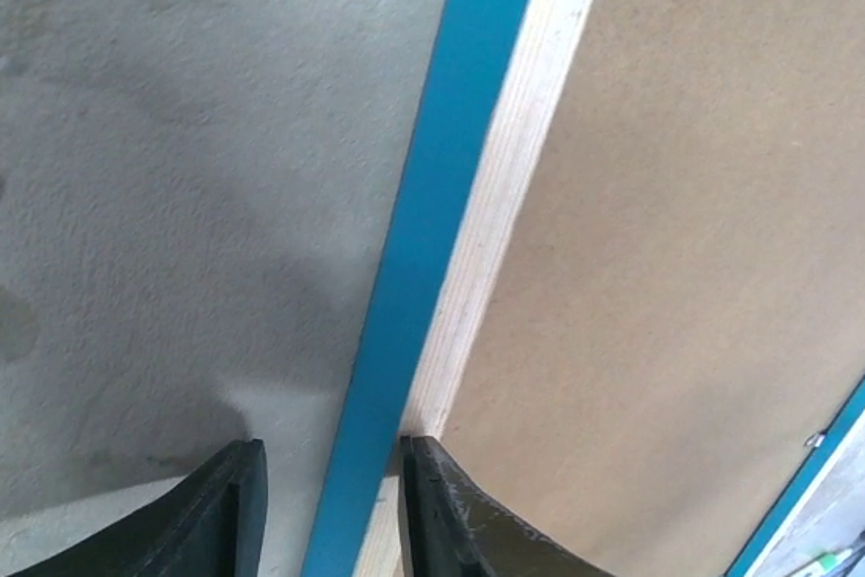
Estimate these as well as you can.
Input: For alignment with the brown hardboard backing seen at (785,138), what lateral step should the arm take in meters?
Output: Right by 0.127 m.
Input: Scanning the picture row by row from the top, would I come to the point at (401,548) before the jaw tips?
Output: No.
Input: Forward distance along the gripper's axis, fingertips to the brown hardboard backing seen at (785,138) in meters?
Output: 0.089 m.
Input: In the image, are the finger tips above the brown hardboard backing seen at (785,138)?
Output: No.
